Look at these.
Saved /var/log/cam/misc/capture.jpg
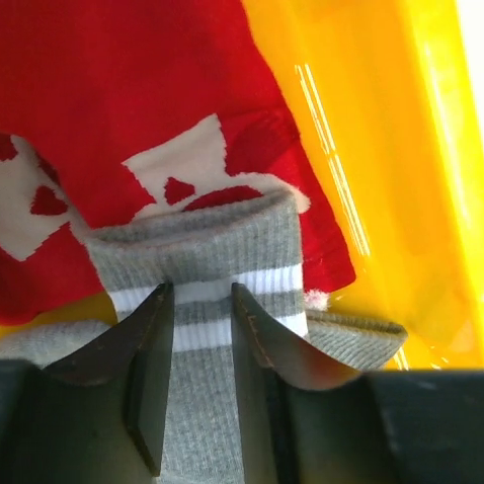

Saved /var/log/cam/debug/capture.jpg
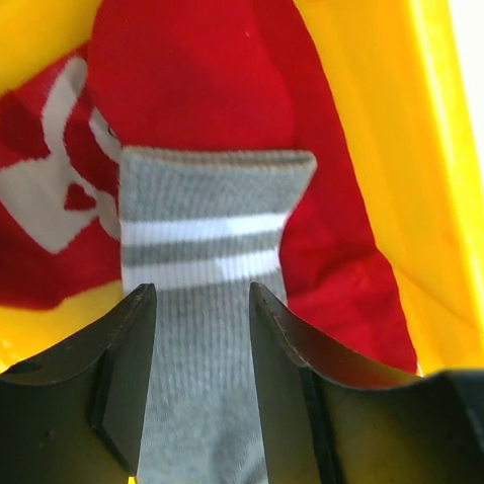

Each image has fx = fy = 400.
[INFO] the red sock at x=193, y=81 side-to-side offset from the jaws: 0.3 centimetres left
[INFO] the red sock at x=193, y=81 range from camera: 13.1 centimetres
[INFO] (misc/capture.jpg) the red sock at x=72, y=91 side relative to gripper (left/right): left
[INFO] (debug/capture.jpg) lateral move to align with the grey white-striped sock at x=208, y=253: 0.3 centimetres right
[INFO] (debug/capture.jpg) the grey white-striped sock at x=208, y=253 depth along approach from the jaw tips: 1.4 centimetres
